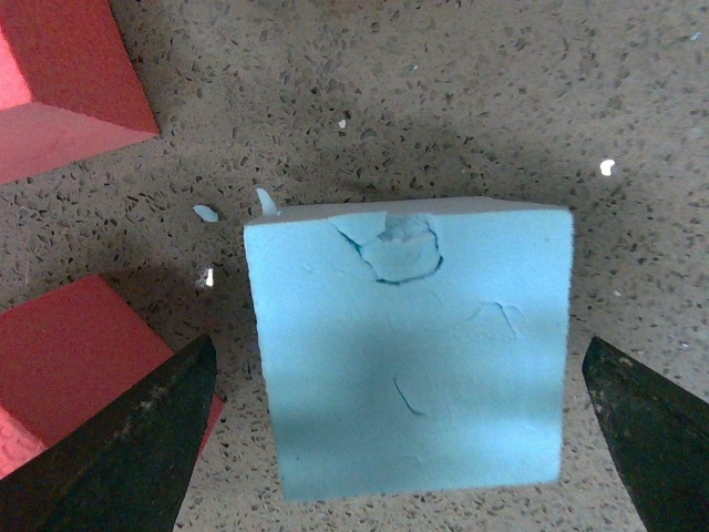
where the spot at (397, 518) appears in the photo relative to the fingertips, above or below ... Below.
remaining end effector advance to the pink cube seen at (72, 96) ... 1.3 centimeters.
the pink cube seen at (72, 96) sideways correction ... Left: 6.5 centimeters.
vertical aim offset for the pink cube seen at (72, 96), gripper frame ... Up: 5.4 centimeters.
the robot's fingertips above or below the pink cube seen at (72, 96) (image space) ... Below.
